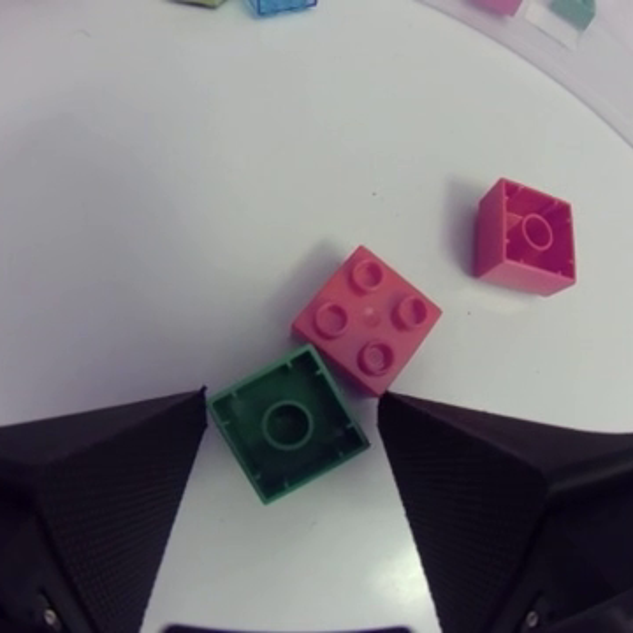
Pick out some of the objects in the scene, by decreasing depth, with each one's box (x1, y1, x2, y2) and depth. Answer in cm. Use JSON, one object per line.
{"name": "pink toy block", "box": [475, 179, 577, 295], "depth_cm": 11.7}
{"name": "pink toy block", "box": [292, 246, 441, 396], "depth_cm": 11.0}

